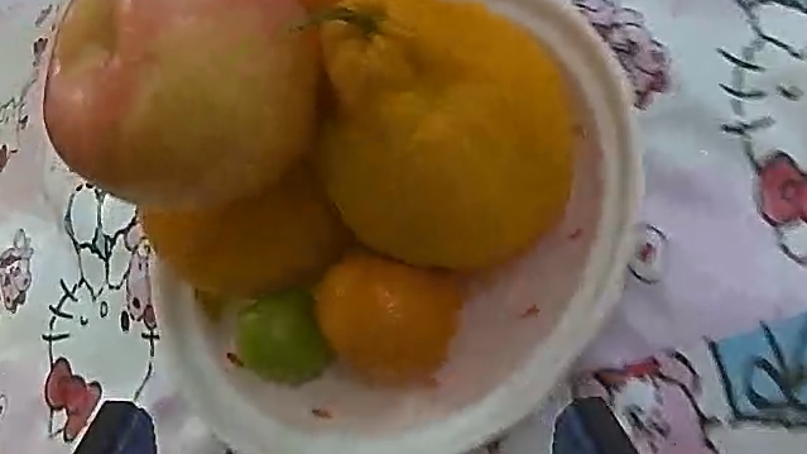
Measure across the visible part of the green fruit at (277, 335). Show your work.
Real size ≈ 3.4 cm
Endpoints: (264, 297), (295, 384)
Size in the image = √((295 - 264)² + (384 - 297)²) = 92 px
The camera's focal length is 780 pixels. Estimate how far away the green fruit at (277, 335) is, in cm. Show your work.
Depth = focal length × real size / size in the image = 780 × 3.4 / 92 = 28.8 cm
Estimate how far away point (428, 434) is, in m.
0.236
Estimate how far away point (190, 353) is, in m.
0.296
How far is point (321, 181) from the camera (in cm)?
24.3
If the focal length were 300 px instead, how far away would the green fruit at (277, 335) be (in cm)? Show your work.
Depth = focal length × real size / size in the image = 300 × 3.4 / 92 = 11.1 cm
